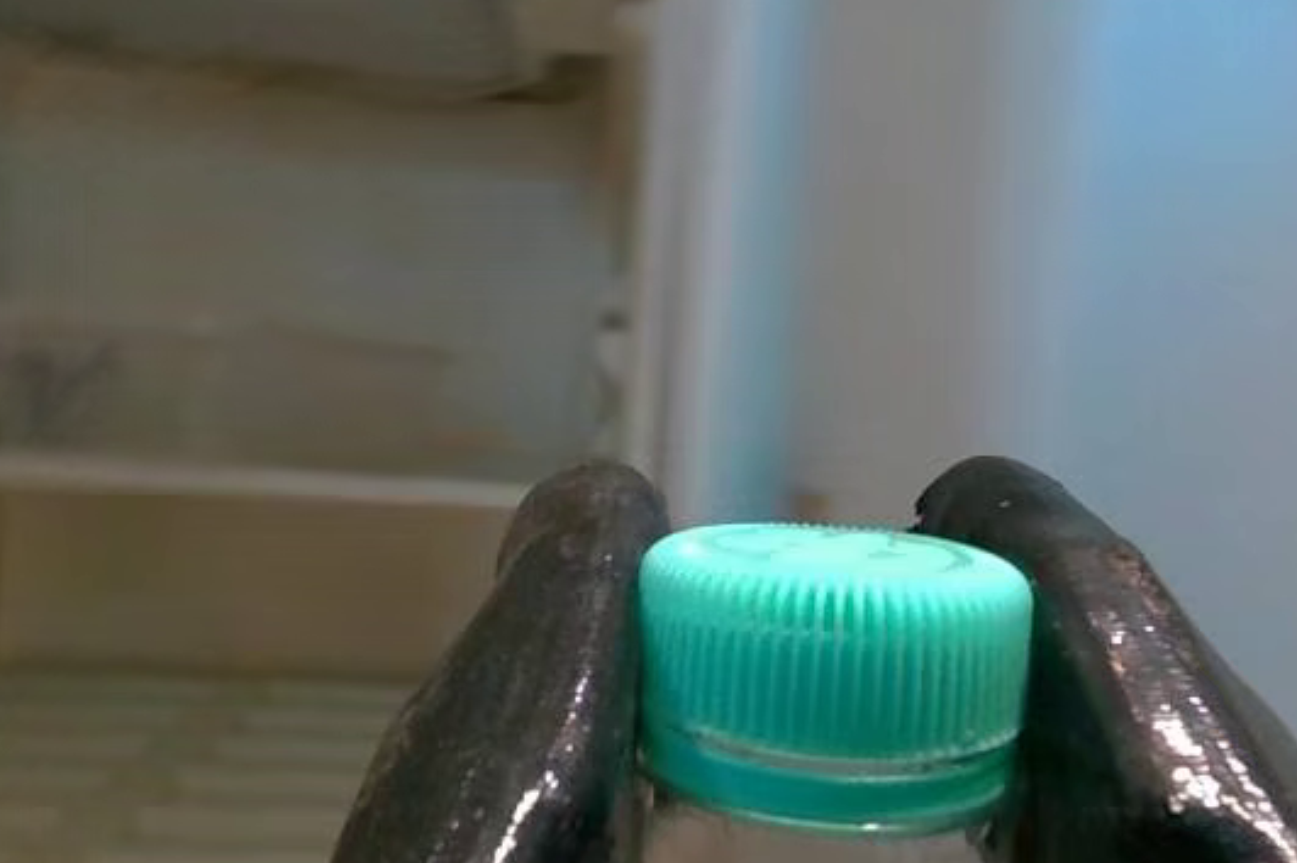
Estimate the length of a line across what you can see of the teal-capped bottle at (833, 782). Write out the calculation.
True size: about 2.5 cm
Endpoints: (654, 782), (1008, 782)
Size in pixels = 1008 - 654 = 354 px
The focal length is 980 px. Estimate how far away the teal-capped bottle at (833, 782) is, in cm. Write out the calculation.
Depth = focal length * true size / size in pixels = 980 * 2.5 / 354 = 6.9 cm
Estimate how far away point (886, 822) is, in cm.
6.5
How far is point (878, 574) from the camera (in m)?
0.07
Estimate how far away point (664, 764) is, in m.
0.07
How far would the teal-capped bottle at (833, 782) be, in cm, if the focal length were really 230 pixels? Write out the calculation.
Depth = focal length * true size / size in pixels = 230 * 2.5 / 354 = 1.6 cm
